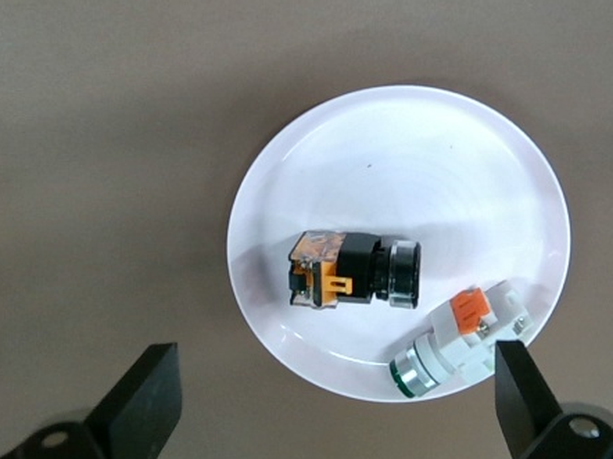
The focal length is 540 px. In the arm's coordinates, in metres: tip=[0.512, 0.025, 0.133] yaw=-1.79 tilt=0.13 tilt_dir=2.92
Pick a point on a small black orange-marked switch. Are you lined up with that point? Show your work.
Small black orange-marked switch: pixel (351, 269)
Going straight down, the gripper lands at: (349, 204)
Offset right in the picture ≈ 0.002 m
Offset up in the picture ≈ -0.022 m
Picture right, in the arm's axes = (cos(yaw), sin(yaw)) = (cos(-1.79), sin(-1.79)) = (-0.217, -0.976)
Picture up, in the arm's axes = (-sin(yaw), cos(yaw)) = (0.976, -0.217)
Move = offset right × picture right + offset up × picture up = 0.002 × (-0.217, -0.976) + (-0.022) × (0.976, -0.217) = (-0.022, 0.003) m
New position = tip + move = (0.512, 0.025) + (-0.022, 0.003) = (0.490, 0.028) m
Length of the move = √((-0.022)² + 0.003²) = 0.022 m
Lined up (within 0.02 m)? 0.022 ≥ 0.02, so no
